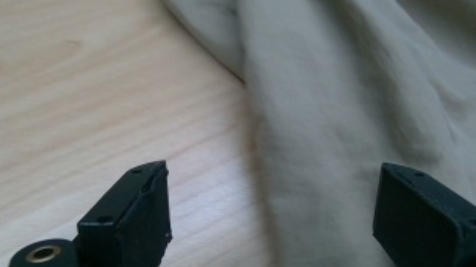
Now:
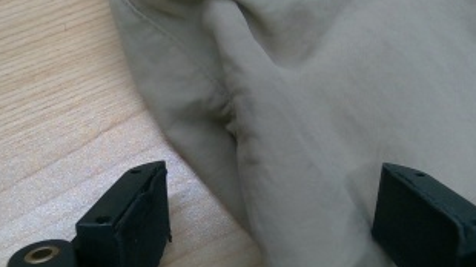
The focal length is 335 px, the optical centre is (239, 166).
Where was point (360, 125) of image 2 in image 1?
[348, 156]
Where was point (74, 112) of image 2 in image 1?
[136, 151]
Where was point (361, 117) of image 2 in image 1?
[349, 150]
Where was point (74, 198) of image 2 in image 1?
hidden
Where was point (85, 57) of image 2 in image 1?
[141, 111]
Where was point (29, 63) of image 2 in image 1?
[99, 116]
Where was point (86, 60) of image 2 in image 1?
[142, 113]
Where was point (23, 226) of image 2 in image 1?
hidden
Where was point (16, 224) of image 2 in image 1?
hidden
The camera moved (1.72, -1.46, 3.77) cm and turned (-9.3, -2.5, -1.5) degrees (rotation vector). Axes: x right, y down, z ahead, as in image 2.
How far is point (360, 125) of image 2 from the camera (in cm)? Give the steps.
Match in image 1: (348, 156)
Lens distortion: small
Without the rotation = (348, 156) rotated by (9.3, 2.5, 1.5) degrees = (368, 103)
Shift in y = 103 - 125 = -22 px
Pixels from centre = 103 - 166 = -63 px
Depth = (focal length * move down - pixels from centre * move ahead) / shift = (335 * (-1.46) - (-63) * 3.77) / (-22) = (-489.1 - (-237.51)) / (-22) = -251.59 / (-22) = 11.4 cm
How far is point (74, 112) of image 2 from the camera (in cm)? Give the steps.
Match in image 1: (136, 151)
Lens distortion: small
Without the rotation = (136, 151) rotated by (9.3, 2.5, 1.5) degrees = (151, 94)
Shift in x = 151 - 74 = 77 px
Pixels from centre = 151 - 239 = -88 px
Depth = (focal length * move right - pixels from centre * move ahead) / shift = (335 * 1.72 - (-88) * 3.77) / 77 = (576.2 - (-331.76)) / 77 = 907.96 / 77 = 11.8 cm
